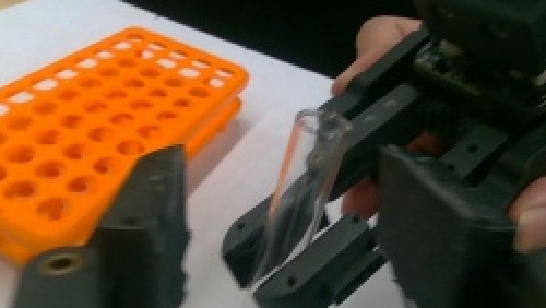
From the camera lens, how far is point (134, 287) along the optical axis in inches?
3.03

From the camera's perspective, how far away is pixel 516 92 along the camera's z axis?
15.5 centimetres

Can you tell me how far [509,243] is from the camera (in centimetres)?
7.4

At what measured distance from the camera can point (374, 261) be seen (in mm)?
142

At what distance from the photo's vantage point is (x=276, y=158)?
396 millimetres

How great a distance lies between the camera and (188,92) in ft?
1.174

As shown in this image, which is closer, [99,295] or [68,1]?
[99,295]

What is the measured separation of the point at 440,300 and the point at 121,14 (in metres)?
0.559

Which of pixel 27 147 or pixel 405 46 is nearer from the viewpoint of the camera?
pixel 405 46

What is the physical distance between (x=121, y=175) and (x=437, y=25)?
0.597ft

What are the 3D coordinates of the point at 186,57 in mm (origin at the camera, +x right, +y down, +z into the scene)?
(-74, -82, 403)

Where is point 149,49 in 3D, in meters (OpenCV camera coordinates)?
(-0.106, -0.089, 0.401)

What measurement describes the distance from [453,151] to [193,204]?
21.2 cm

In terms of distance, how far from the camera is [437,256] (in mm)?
82

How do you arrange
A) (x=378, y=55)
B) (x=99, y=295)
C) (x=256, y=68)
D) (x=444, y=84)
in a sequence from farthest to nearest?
(x=256, y=68), (x=378, y=55), (x=444, y=84), (x=99, y=295)

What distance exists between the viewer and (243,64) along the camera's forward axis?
522 mm

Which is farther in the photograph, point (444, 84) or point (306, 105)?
point (306, 105)

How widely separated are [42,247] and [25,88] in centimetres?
13.9

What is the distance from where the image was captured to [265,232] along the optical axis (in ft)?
0.467

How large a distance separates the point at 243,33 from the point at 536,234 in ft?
3.779

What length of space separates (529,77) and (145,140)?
8.46 inches

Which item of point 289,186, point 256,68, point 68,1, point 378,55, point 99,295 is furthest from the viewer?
point 68,1

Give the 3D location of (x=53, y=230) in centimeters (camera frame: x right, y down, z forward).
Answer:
(-10.8, 3.8, 22.3)
